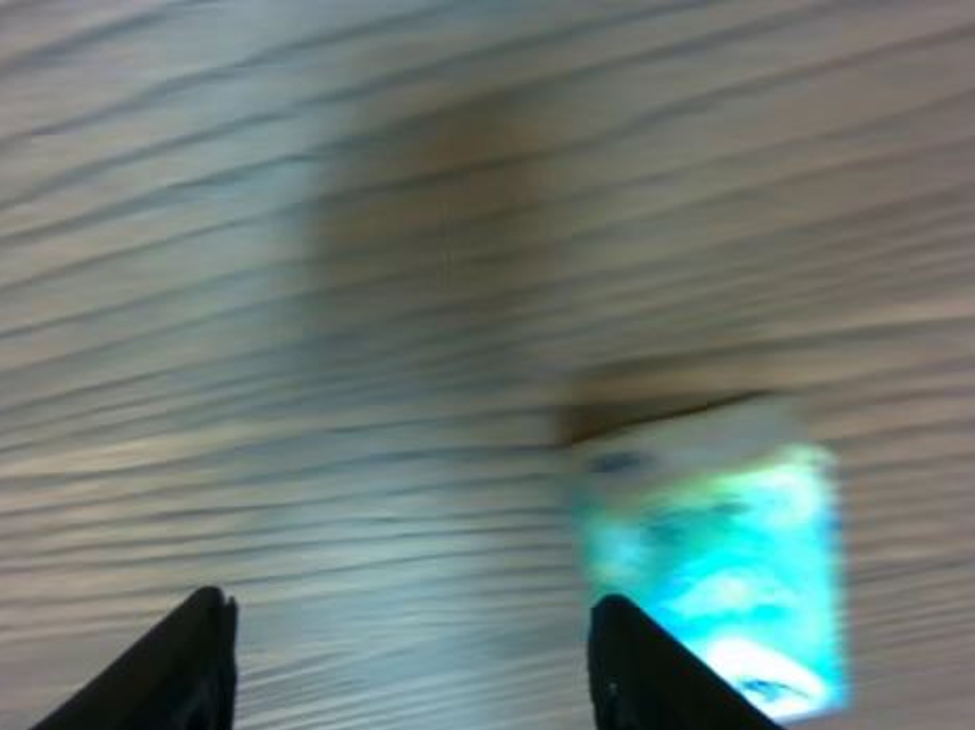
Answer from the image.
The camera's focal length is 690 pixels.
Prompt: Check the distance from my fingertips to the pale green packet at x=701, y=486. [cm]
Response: about 7.5 centimeters

